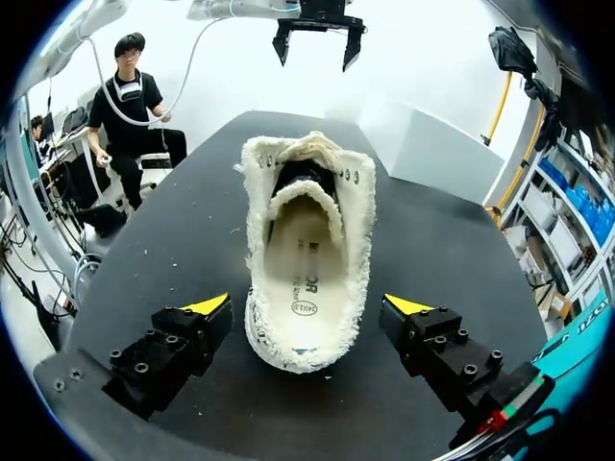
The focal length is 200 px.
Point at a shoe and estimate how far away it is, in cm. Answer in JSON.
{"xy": [310, 187], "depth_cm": 13.1}
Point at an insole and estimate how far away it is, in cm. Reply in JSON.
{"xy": [304, 287], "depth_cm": 13.6}
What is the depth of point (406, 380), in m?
0.111
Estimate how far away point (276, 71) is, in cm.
100.9
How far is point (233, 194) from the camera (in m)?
0.244
